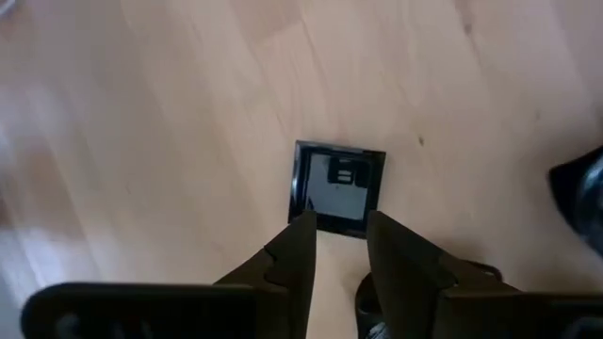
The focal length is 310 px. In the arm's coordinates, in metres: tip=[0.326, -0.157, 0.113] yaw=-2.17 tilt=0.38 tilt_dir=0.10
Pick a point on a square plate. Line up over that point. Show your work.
Square plate: at (340, 185)
Where the gripper would land: (358, 191)
Gap right in the picture ≈ -0.013 m
Gap up in the picture ≈ 0.005 m
Picture right, in the arm's axes = (cos(yaw), sin(yaw)) = (cos(-2.17), sin(-2.17)) = (-0.564, -0.826)
Picture up, in the arm's axes = (-sin(yaw), cos(yaw)) = (0.826, -0.564)
Move = gap right × picture right + gap up × picture up = -0.013 × (-0.564, -0.826) + 0.005 × (0.826, -0.564) = (0.011, 0.008) m
Goal = tip + move = (0.326, -0.157) + (0.011, 0.008) = (0.337, -0.149) m
Distance to move = √(0.011² + 0.008²) = 0.014 m
Already lined up (within 0.02 m)? 0.014 < 0.02, so yes
